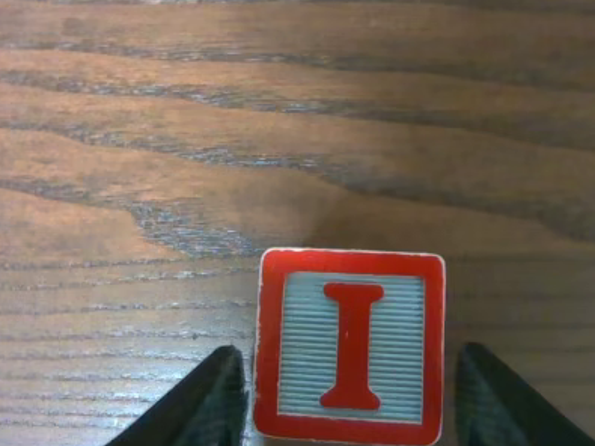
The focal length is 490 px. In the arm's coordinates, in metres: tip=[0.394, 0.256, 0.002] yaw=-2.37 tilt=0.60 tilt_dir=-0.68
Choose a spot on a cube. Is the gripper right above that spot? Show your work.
Cube: pixel (350, 347)
Going straight down, the gripper lands at: (342, 383)
Gap right in the picture ~ 0.003 m
Gap up in the picture ~ 0.009 m
Picture right, in the arm's axes = (cos(yaw), sin(yaw)) = (cos(-2.37), sin(-2.37)) = (-0.717, -0.697)
Picture up, in the arm's axes = (-sin(yaw), cos(yaw)) = (0.697, -0.717)
Move = gap right * picture right + gap up * picture up = 0.003 * (-0.717, -0.697) + 0.009 * (0.697, -0.717) = (0.004, -0.009) m
Target = tip + move = (0.394, 0.256) + (0.004, -0.009) = (0.398, 0.247) m
Distance to move = sqrt(0.004**2 + (-0.009)**2) = 0.010 m
Lined up (within 0.02 m)? 0.010 < 0.02, so yes
